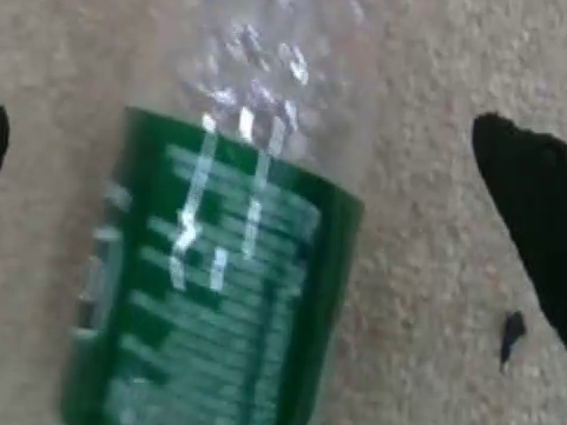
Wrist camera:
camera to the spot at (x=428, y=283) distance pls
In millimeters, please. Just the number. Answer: 191
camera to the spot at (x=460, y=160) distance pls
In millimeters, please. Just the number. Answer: 194
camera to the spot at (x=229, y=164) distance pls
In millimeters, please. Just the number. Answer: 117
